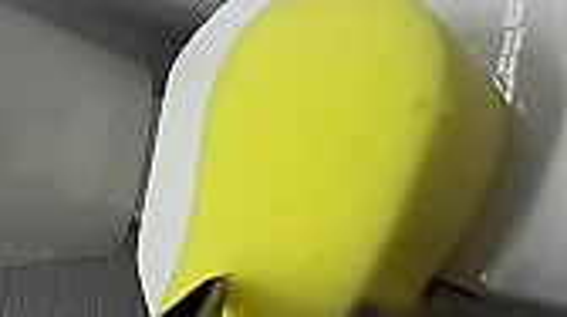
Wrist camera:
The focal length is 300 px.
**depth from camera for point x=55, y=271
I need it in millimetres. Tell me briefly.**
Looks like 595 millimeters.

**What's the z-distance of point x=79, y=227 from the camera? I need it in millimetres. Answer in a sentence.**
Its depth is about 466 millimeters.

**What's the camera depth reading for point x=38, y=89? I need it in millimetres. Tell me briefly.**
Estimated at 409 millimeters.

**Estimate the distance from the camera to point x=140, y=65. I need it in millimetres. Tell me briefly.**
550 millimeters, roughly.

